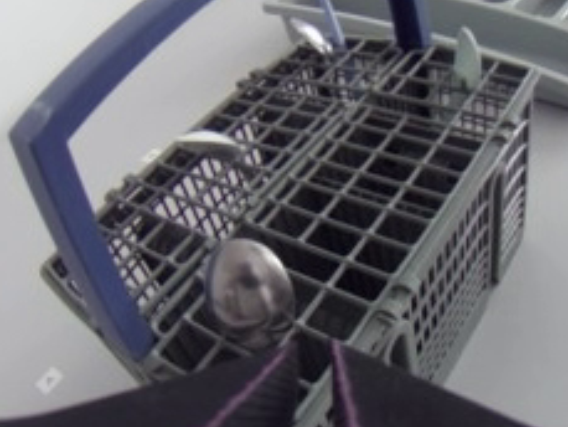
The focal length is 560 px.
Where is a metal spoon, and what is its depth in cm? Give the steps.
Position in the image: (246, 274)
Edge pixels: (207, 294), (293, 294)
Apparent span = 293 - 207 = 86 px
True span ≈ 2.7 cm
Depth = focal length · true span / apparent span = 560 · 2.7 / 86 = 17.6 cm
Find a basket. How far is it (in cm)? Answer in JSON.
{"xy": [373, 184], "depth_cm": 23.2}
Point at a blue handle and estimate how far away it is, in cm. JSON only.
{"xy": [102, 65], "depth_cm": 14.3}
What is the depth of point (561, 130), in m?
0.420
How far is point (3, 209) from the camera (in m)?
0.478
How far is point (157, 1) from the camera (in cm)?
15.9
